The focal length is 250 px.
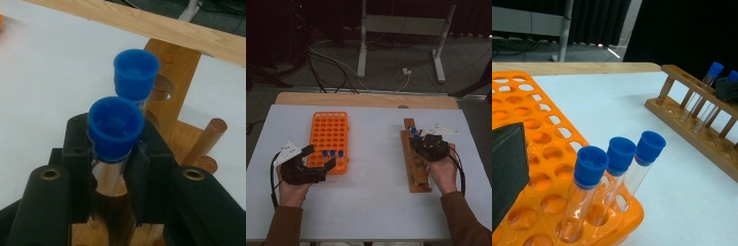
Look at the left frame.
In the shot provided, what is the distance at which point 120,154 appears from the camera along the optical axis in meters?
0.08

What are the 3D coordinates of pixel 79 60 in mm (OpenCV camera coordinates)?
(-51, -73, 286)

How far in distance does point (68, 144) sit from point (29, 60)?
233 mm

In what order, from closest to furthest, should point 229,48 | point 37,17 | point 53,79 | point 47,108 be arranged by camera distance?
point 47,108
point 53,79
point 37,17
point 229,48

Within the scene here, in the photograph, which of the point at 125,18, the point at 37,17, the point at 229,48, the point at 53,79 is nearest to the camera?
the point at 53,79

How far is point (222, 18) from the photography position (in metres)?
1.60

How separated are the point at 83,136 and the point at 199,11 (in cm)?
175.7

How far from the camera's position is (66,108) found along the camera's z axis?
9.38 inches

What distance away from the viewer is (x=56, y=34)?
12.35 inches

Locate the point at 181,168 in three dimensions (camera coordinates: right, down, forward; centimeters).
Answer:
(1.7, 1.3, 7.7)

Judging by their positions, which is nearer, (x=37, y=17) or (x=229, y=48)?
(x=37, y=17)

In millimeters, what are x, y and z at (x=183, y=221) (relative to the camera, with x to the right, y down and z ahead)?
(15, 26, 68)

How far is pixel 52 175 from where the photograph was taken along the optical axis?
0.07 m

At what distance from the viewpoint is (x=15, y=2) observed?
354 mm

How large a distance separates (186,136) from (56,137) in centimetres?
11.0

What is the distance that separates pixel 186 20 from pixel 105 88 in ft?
4.68

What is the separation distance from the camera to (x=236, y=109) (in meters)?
0.26

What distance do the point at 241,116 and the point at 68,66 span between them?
18.2cm

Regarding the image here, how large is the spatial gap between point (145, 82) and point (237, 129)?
0.20 meters

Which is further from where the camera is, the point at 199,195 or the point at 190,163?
the point at 190,163

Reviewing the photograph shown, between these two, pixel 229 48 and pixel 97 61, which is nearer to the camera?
pixel 97 61

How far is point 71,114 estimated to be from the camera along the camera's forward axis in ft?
0.77

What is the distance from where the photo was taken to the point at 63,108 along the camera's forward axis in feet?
0.78
